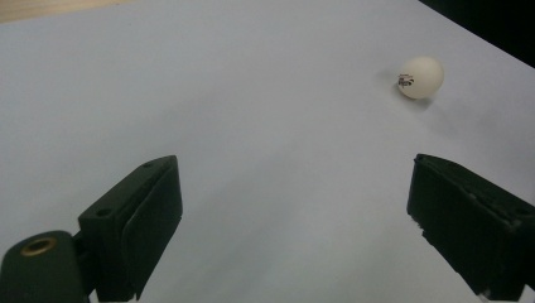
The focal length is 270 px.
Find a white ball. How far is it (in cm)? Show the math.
Position in the image: (420, 80)
Opposite edges: (420, 57), (420, 97)
Size in the image = 97 - 57 = 40 px
Physical size ~ 3.7 cm
Depth = focal length * physical size / size in the image = 270 * 3.7 / 40 = 25.0 cm
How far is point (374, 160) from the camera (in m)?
0.222
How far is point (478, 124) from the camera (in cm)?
27.4
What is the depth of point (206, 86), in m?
0.233
